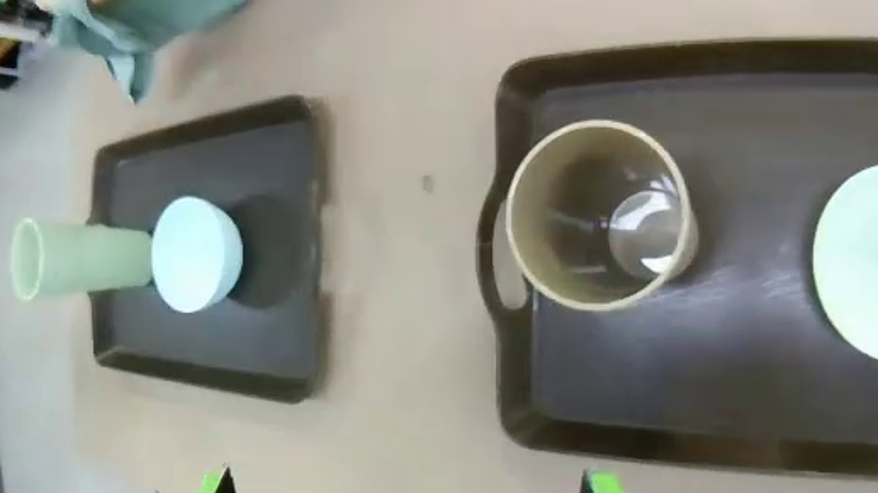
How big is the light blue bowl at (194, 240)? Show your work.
True size ≈ 11.1 cm
Edges: (196, 198), (196, 311)
Size in pixels = 311 - 198 = 113 px
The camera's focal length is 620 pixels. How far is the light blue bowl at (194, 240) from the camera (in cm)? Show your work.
Distance = focal length * true size / size in pixels = 620 * 11.1 / 113 = 60.9 cm
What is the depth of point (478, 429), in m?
0.492
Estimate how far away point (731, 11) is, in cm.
35.9
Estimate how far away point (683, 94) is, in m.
0.384
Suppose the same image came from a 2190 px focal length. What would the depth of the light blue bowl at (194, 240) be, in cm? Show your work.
Distance = focal length * true size / size in pixels = 2190 * 11.1 / 113 = 215.1 cm
